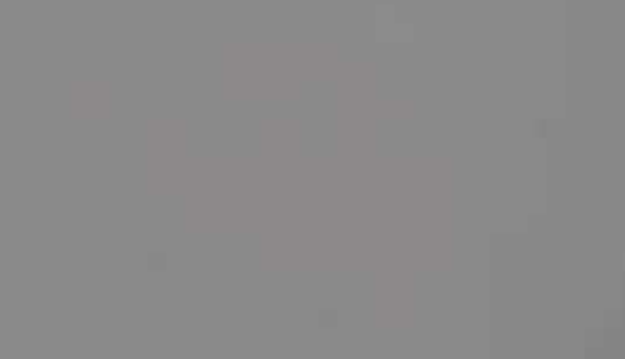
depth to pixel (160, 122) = 17in
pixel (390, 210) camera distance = 17in
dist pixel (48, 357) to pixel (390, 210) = 9in
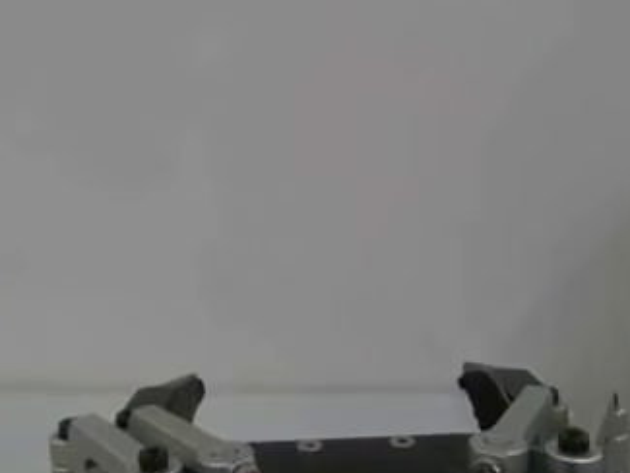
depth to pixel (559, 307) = 22in
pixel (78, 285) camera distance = 22in
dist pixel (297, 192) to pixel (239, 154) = 2in
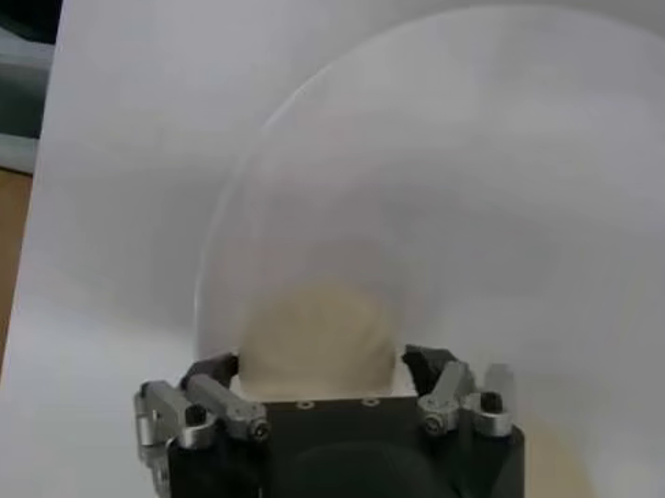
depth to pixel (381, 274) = 10in
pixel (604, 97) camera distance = 10in
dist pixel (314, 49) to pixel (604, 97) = 6in
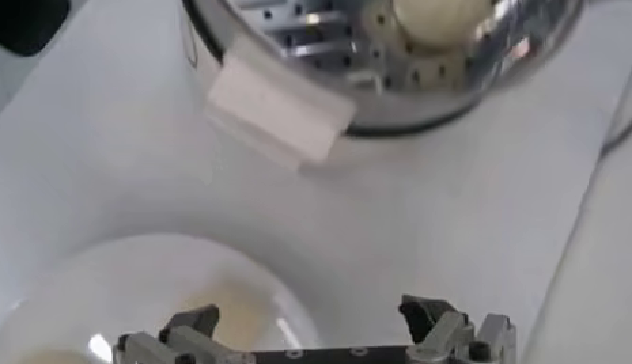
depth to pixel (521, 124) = 22in
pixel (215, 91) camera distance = 11in
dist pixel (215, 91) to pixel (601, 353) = 22in
